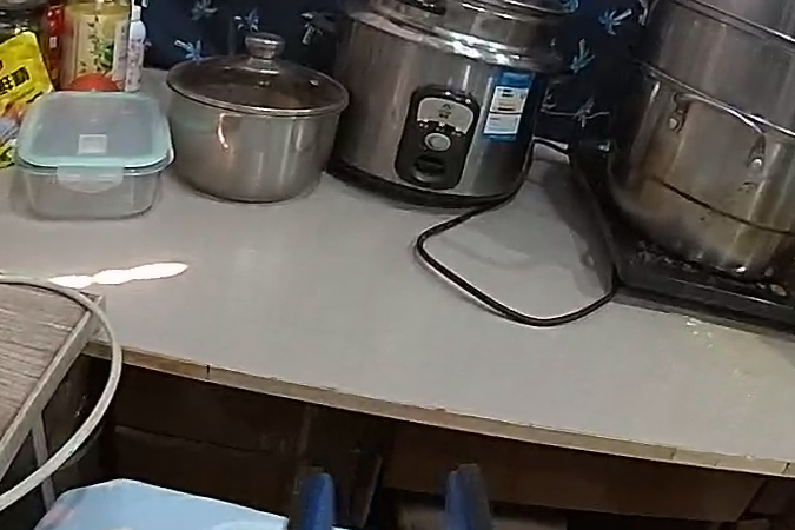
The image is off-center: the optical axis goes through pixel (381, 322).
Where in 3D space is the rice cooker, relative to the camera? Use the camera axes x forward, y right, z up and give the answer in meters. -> 0.689, 0.059, 0.232
